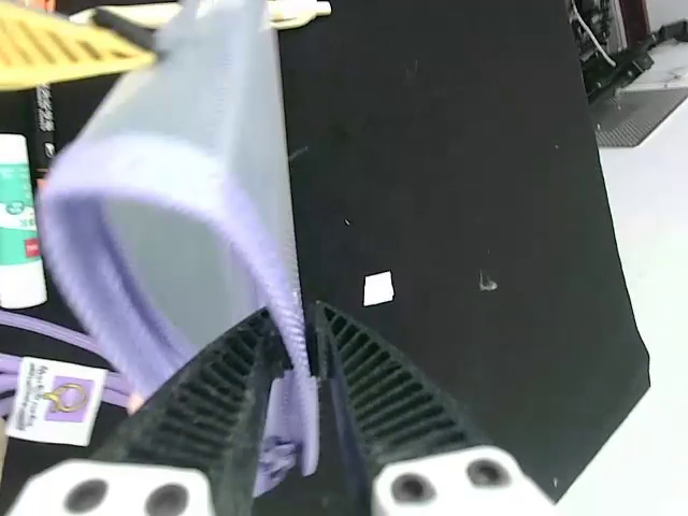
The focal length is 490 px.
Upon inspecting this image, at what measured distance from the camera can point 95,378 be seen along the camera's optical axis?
0.884 ft

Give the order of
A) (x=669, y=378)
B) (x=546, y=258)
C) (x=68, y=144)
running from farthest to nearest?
1. (x=669, y=378)
2. (x=546, y=258)
3. (x=68, y=144)

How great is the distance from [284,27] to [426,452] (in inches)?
10.86

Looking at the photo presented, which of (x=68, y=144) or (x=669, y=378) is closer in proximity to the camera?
(x=68, y=144)

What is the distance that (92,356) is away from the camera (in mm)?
269

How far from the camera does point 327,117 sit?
31.9 cm

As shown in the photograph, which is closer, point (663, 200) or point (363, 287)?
point (363, 287)

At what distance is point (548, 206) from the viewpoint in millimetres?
436

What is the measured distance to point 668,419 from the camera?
507 millimetres

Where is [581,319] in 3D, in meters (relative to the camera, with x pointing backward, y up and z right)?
(-0.482, -0.066, 0.241)

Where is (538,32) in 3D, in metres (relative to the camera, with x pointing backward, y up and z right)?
(-0.398, 0.179, 0.164)

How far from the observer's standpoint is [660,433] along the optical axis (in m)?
0.501

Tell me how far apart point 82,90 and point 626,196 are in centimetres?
79.7

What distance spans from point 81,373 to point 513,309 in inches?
13.44

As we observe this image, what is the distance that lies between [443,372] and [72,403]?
272 mm

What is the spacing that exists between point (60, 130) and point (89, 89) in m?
0.026

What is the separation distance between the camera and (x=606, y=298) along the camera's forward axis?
49.7 cm

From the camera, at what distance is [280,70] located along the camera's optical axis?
0.299 m

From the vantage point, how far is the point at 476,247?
402 millimetres

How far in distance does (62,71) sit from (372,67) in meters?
0.250

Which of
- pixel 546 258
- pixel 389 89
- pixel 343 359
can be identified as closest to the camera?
pixel 343 359

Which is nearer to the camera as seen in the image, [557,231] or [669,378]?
[557,231]

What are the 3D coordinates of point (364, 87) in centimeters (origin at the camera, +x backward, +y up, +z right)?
(-32.9, 11.2, 1.9)
